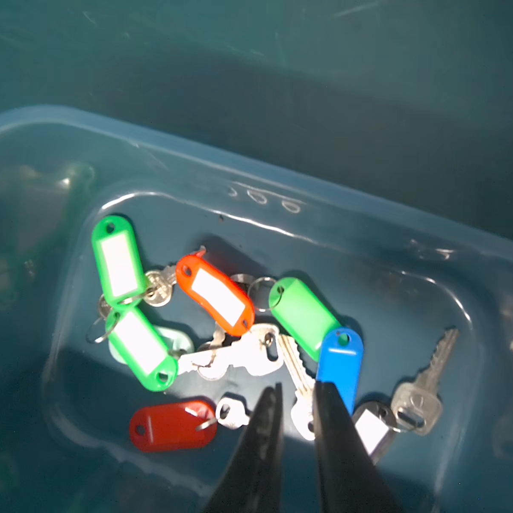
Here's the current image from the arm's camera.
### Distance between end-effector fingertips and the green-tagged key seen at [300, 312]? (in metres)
Around 0.057 m to the green-tagged key seen at [300, 312].

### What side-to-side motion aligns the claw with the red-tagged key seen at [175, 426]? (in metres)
It's 0.067 m left.

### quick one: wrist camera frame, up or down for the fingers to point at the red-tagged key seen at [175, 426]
Down, in the camera frame.

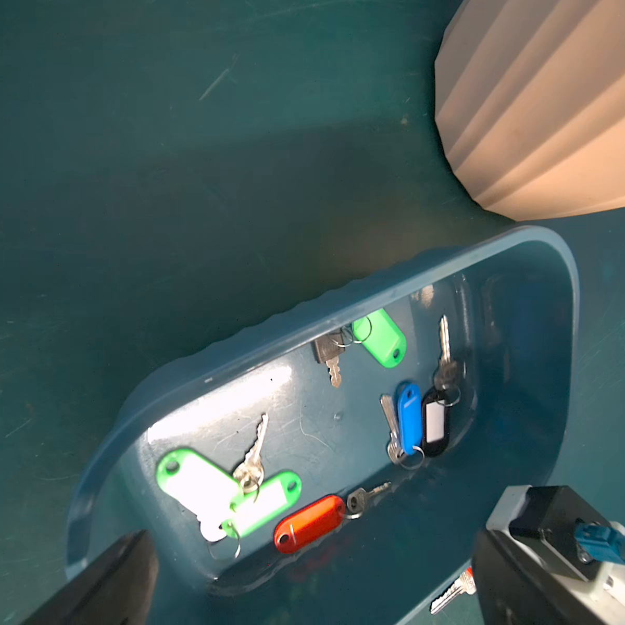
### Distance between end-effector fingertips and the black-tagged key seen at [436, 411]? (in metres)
Around 0.176 m to the black-tagged key seen at [436, 411].

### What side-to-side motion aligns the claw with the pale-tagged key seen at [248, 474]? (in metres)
It's 0.037 m left.

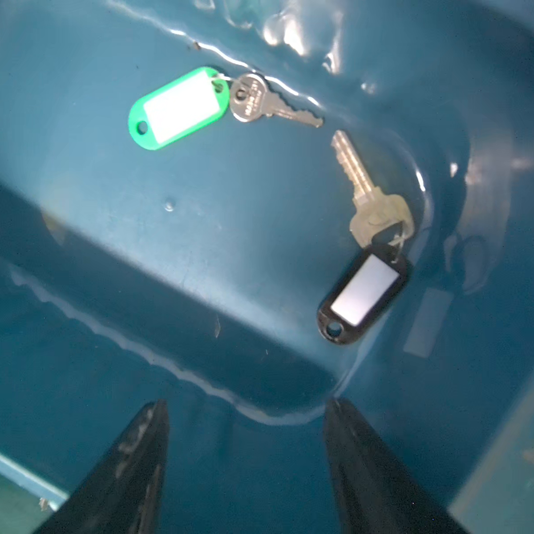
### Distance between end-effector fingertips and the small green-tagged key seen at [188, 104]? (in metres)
Around 0.124 m to the small green-tagged key seen at [188, 104].

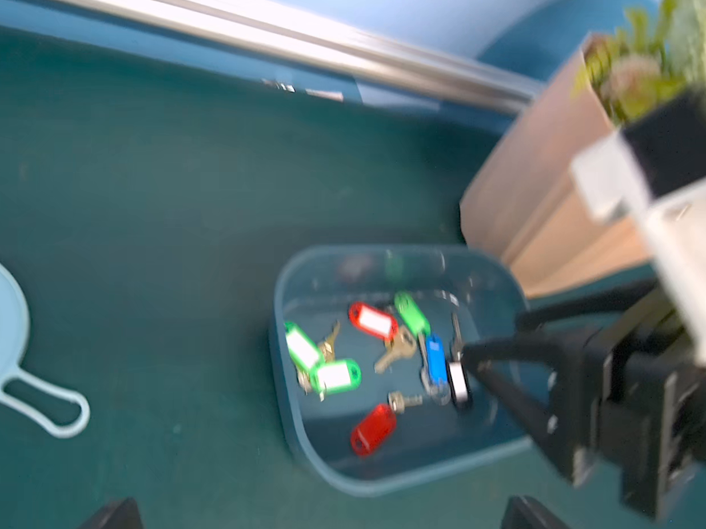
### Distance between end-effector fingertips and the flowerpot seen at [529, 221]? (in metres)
Around 0.348 m to the flowerpot seen at [529, 221].

